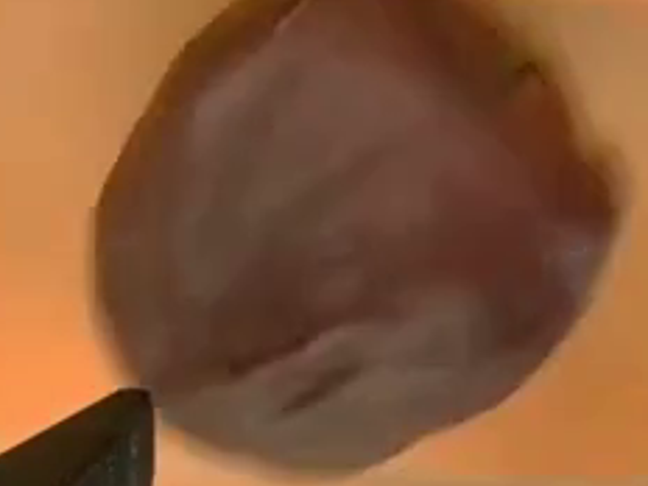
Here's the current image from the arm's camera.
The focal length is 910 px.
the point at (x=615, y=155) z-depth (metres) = 0.167
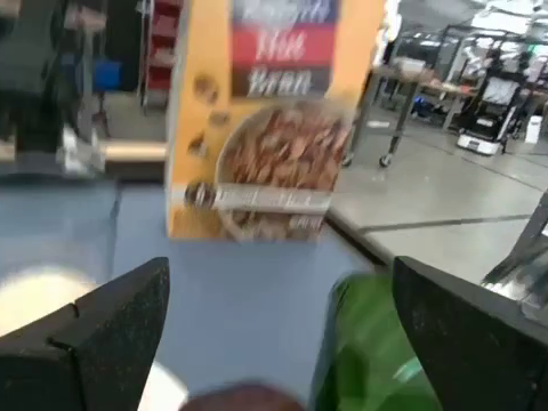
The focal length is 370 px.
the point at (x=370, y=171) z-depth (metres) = 3.629
